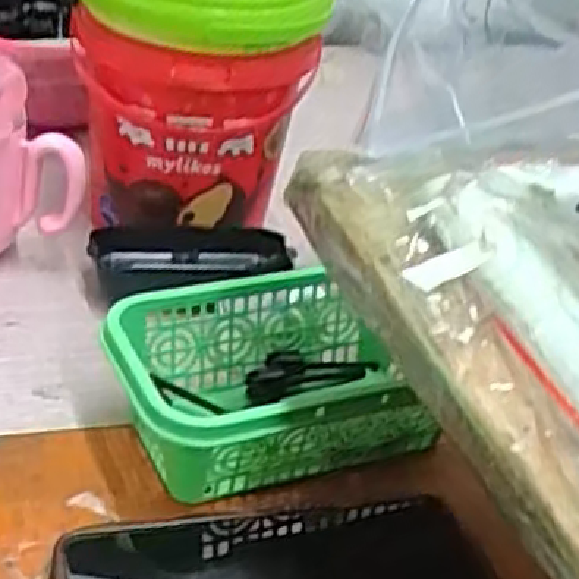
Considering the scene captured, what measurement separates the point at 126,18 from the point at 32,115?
0.575ft

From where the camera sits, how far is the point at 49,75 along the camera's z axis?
0.63 meters

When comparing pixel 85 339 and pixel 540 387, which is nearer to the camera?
pixel 540 387

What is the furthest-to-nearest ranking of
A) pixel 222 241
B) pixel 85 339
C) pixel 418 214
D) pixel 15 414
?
pixel 222 241, pixel 85 339, pixel 15 414, pixel 418 214

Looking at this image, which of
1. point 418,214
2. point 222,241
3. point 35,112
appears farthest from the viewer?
point 35,112

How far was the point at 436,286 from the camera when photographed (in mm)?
314

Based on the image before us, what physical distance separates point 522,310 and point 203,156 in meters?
0.27

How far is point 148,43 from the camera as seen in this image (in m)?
0.49

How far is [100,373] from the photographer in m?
0.47

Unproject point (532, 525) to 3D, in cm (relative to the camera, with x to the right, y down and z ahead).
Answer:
(5.9, 5.8, 24.3)

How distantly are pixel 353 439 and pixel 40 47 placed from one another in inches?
13.67

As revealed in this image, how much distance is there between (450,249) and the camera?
1.057 ft

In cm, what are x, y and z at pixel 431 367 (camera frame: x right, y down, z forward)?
(4.1, 2.3, 28.9)

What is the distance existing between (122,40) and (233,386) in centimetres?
18.4

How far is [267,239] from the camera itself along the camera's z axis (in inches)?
22.33

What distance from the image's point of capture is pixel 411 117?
48.0 cm

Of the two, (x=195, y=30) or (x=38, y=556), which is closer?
(x=38, y=556)

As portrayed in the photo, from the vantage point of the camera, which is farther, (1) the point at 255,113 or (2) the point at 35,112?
(2) the point at 35,112

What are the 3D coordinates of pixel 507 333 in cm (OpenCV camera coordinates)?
(6.3, 1.3, 29.1)

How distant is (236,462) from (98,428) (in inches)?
3.17

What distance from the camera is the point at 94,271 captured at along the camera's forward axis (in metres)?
0.54

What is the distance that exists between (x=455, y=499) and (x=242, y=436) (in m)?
0.11

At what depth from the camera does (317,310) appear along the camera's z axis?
47.8 cm
